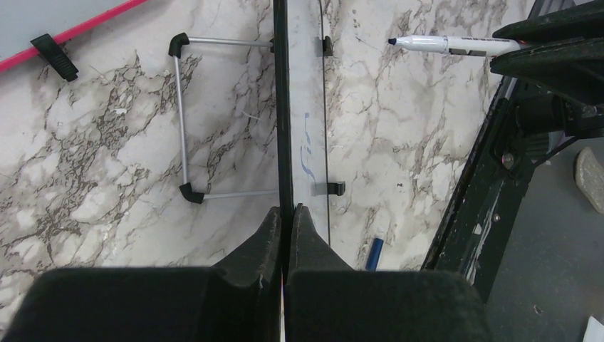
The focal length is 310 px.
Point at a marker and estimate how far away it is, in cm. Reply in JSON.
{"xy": [449, 45], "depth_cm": 17.0}
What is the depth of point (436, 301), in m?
0.03
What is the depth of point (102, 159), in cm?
26.6
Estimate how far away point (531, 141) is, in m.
0.52
